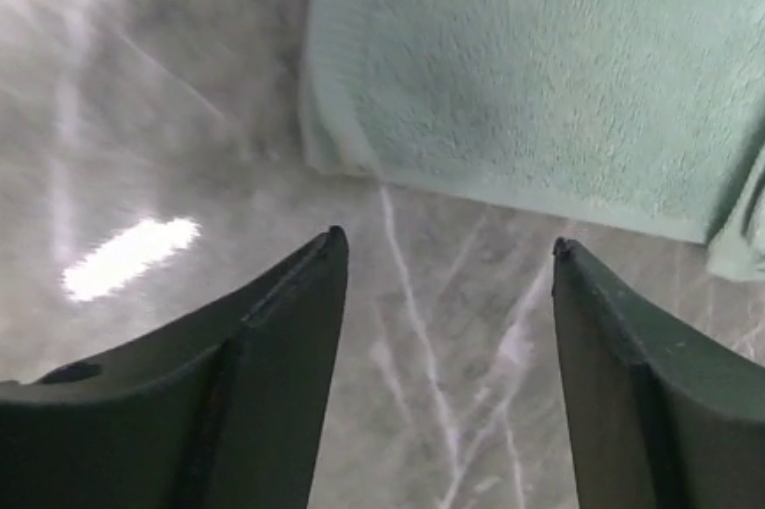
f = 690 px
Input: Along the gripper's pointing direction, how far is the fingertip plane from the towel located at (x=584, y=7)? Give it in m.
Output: around 0.073 m
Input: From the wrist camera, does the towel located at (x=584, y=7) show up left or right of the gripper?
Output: right
